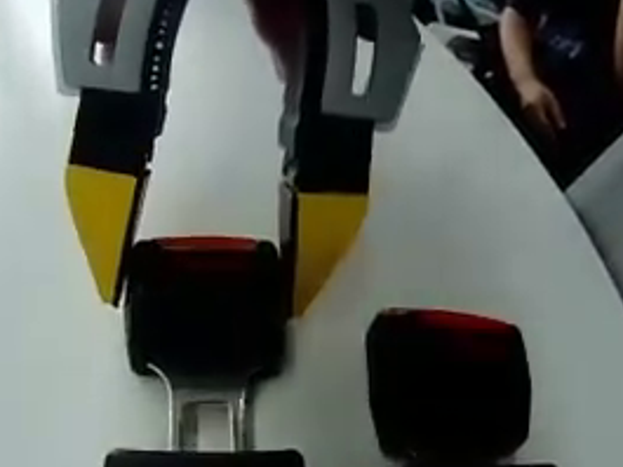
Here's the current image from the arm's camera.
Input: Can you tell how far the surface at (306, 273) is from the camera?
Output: 15.2 cm
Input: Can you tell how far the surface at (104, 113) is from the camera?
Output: 12.5 cm
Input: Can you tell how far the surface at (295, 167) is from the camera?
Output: 14.3 cm
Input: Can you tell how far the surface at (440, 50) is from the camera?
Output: 42.1 cm
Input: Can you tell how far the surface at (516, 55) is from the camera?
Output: 88.3 cm
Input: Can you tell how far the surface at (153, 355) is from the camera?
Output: 13.6 cm
